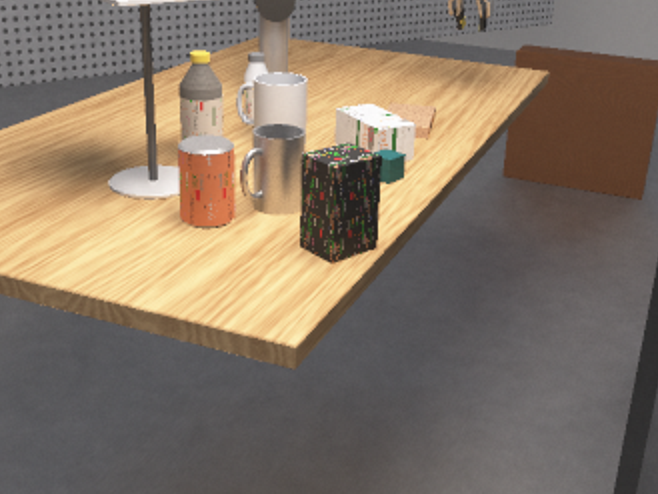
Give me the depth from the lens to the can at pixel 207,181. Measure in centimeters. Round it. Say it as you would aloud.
one hundred eighteen centimetres
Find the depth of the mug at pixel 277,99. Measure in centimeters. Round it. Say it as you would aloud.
one hundred forty-eight centimetres
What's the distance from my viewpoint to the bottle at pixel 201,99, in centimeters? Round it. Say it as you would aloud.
one hundred forty-one centimetres
